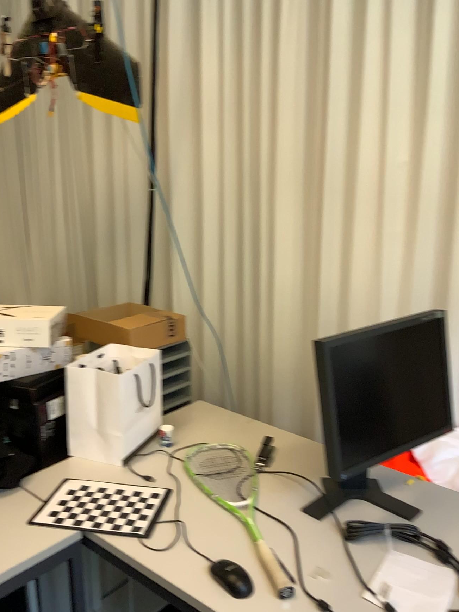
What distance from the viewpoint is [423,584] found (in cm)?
125

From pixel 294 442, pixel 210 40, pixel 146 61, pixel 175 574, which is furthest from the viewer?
pixel 146 61

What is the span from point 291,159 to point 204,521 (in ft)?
4.17

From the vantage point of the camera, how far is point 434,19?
65.8 inches

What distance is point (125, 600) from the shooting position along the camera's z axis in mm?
2023

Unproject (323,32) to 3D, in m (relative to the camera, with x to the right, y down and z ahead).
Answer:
(0.32, -0.92, 1.88)

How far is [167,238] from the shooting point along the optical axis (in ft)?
7.98

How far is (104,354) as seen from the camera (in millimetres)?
1895

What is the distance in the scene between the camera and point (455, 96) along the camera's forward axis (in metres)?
1.69

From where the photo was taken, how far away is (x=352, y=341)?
4.64 feet

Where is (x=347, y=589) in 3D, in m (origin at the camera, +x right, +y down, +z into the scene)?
(0.26, 0.62, 1.23)

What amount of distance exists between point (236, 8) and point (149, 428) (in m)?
1.55

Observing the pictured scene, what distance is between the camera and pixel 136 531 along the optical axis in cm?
141

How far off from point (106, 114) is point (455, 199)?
1.16m

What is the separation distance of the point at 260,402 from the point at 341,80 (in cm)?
129

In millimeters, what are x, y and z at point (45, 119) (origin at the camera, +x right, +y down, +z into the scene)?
(-954, -969, 2910)

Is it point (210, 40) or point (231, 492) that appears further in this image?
point (210, 40)

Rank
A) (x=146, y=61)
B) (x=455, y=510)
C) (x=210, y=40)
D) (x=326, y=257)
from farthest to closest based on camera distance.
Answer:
(x=146, y=61)
(x=210, y=40)
(x=326, y=257)
(x=455, y=510)

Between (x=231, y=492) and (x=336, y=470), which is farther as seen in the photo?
(x=231, y=492)

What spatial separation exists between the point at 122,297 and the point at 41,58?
1.21m

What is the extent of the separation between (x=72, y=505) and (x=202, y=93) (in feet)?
5.29

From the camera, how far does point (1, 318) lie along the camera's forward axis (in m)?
1.79

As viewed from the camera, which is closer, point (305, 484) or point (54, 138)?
point (305, 484)
